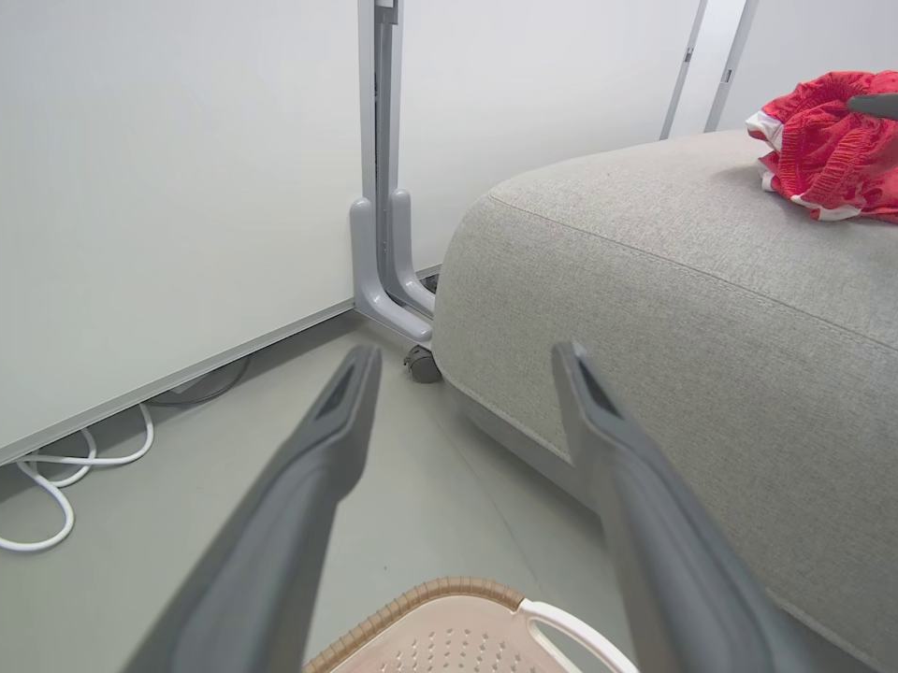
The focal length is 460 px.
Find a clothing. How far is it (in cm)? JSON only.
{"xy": [840, 155], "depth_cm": 32.7}
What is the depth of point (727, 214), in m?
0.38
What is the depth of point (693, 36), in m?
1.27
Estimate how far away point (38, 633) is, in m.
0.38
